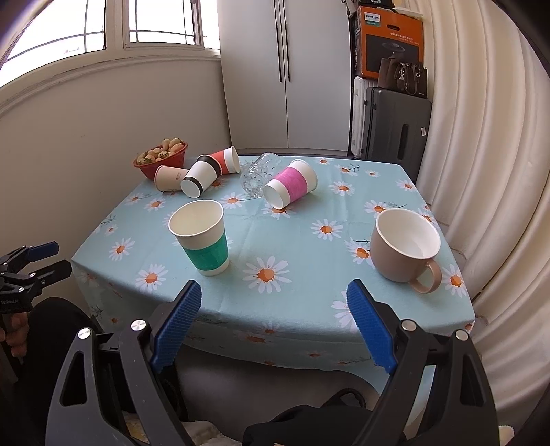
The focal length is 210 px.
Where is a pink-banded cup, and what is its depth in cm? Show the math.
Position in the image: (290, 183)
Edges: (266, 200), (313, 169)
Size in the image = √((313 − 266)² + (200 − 169)²) = 56 px
Actual size ≈ 11.1 cm
Distance from the camera = focal length × actual size / size in the image = 210 × 11.1 / 56 = 41.6 cm
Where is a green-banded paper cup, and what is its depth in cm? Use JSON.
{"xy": [203, 237], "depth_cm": 24.3}
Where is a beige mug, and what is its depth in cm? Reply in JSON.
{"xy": [405, 245], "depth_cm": 28.3}
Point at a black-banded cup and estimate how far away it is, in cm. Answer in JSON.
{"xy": [200, 176], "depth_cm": 45.1}
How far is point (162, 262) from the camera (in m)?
0.32
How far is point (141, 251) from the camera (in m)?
0.35
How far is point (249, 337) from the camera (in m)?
0.27
